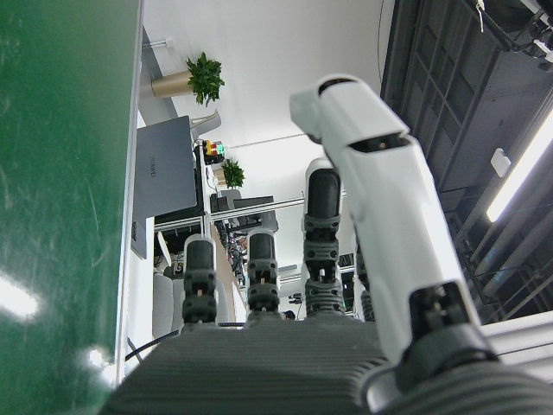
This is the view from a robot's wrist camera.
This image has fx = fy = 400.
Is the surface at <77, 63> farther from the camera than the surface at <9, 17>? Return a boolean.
True

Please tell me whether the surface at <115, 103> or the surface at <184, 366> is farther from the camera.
surface at <115, 103>

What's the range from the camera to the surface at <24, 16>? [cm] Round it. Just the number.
27

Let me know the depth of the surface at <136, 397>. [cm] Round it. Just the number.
11

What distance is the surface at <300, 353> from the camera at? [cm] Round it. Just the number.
11

